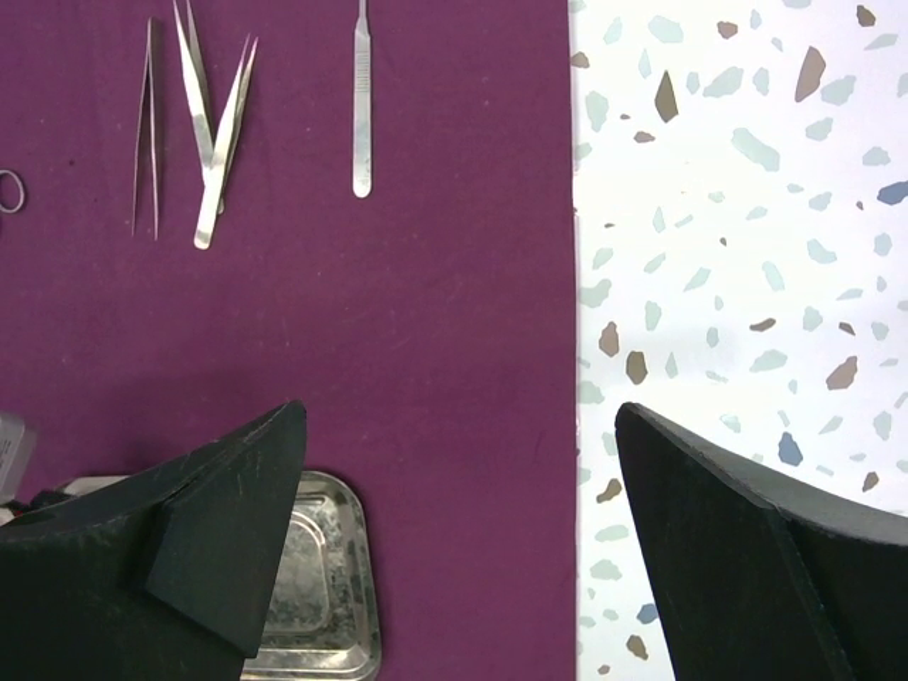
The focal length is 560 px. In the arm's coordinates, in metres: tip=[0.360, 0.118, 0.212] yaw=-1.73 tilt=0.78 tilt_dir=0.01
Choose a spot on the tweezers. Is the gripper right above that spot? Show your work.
Tweezers: pixel (146, 105)
Spot straight below the gripper: (517, 341)
Error right in the image ≈ -0.237 m
Error up in the image ≈ 0.148 m
Image right, in the arm's axes = (cos(yaw), sin(yaw)) = (cos(-1.73), sin(-1.73)) = (-0.159, -0.987)
Image up, in the arm's axes = (-sin(yaw), cos(yaw)) = (0.987, -0.159)
Move = error right * image right + error up * image up = -0.237 * (-0.159, -0.987) + 0.148 * (0.987, -0.159) = (0.184, 0.210) m
New position = tip + move = (0.360, 0.118) + (0.184, 0.210) = (0.544, 0.328) m
Length of the move = sqrt(0.184^2 + 0.210^2) = 0.279 m
Lined up (within 0.02 m)? 0.279 >= 0.02, so no
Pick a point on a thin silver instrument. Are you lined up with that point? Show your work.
Thin silver instrument: pixel (361, 36)
Spot straight below the gripper: (517, 341)
Error right in the image ≈ -0.093 m
Error up in the image ≈ 0.181 m
Image right, in the arm's axes = (cos(yaw), sin(yaw)) = (cos(-1.73), sin(-1.73)) = (-0.159, -0.987)
Image up, in the arm's axes = (-sin(yaw), cos(yaw)) = (0.987, -0.159)
Move = error right * image right + error up * image up = -0.093 * (-0.159, -0.987) + 0.181 * (0.987, -0.159) = (0.193, 0.063) m
New position = tip + move = (0.360, 0.118) + (0.193, 0.063) = (0.553, 0.181) m
Length of the move = sqrt(0.193^2 + 0.063^2) = 0.203 m
Lined up (within 0.02 m)? 0.203 >= 0.02, so no
